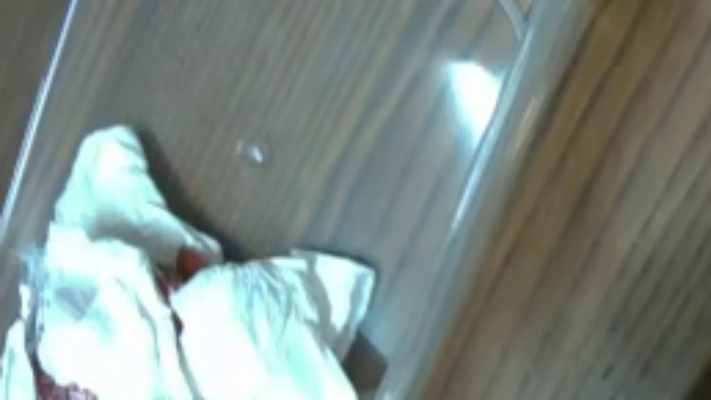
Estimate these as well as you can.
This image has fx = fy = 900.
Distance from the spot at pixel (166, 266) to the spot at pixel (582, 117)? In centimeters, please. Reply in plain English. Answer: The 3D distance between the spot at pixel (582, 117) and the spot at pixel (166, 266) comes to 13.3 cm.
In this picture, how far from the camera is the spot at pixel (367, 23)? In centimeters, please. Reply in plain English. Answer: The camera sees the spot at pixel (367, 23) at a depth of 28.1 cm.
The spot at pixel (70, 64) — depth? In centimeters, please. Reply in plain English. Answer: From the viewpoint of this photo, the spot at pixel (70, 64) is 31.9 cm away.
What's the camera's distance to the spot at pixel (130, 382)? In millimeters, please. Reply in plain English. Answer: The z-distance from the camera to the spot at pixel (130, 382) is 268 mm.
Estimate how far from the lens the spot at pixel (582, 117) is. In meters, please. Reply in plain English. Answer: The camera is separated from the spot at pixel (582, 117) by 0.260 m.
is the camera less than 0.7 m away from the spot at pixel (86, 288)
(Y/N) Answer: Y
